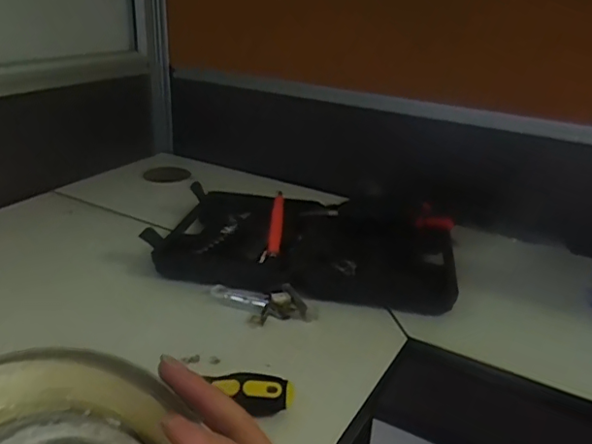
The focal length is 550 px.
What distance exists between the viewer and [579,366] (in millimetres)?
533

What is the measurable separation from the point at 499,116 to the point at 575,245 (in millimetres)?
204

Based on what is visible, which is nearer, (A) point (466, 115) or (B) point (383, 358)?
(B) point (383, 358)

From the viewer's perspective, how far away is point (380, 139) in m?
0.792

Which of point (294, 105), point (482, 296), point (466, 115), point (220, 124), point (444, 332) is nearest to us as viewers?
point (444, 332)

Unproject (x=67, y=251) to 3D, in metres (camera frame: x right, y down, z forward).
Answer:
(-0.291, 0.038, 0.696)

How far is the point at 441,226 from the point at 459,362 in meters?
0.214

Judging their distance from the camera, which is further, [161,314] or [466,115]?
[466,115]

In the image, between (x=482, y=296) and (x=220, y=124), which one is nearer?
(x=482, y=296)

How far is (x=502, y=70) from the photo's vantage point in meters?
0.548

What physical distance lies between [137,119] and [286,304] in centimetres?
58.7

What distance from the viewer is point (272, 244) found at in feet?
2.172

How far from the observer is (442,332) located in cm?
53.1

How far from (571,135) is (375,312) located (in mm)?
318

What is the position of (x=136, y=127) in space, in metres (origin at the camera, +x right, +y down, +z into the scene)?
(-0.295, -0.175, 1.011)

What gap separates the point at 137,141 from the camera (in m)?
1.015

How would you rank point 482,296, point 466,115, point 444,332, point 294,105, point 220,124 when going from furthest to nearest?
point 220,124
point 294,105
point 466,115
point 482,296
point 444,332

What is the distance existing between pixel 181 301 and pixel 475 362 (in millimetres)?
305

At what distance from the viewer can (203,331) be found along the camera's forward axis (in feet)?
1.863

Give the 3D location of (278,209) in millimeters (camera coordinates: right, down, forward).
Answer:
(-25, -17, 749)

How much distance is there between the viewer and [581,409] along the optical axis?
46.3 cm

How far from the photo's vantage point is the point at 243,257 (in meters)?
0.638

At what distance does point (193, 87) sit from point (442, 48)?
0.486 meters
